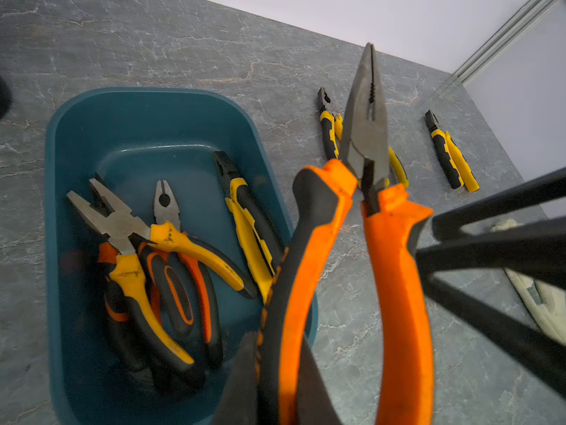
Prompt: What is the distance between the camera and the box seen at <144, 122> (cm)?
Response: 22.5 cm from the camera.

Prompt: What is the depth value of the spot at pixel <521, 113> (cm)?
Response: Around 58.5 cm.

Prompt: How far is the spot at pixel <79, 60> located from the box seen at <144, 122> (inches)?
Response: That's roughly 5.5 in.

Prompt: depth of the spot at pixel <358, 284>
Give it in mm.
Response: Maybe 288 mm.

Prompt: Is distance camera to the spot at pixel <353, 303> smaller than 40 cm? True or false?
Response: true

